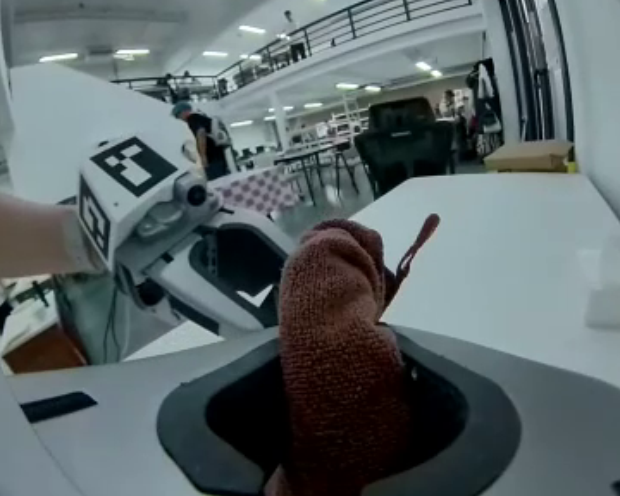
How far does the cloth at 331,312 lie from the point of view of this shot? 79 millimeters
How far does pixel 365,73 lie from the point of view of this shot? 4278 millimeters
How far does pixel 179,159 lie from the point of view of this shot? 207 millimeters
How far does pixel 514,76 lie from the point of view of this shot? 2382 millimeters
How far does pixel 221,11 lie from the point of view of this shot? 3858 millimeters
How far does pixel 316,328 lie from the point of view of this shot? 77 millimeters
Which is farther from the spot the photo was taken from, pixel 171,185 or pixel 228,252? pixel 228,252
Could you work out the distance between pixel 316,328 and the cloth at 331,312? 7 millimeters
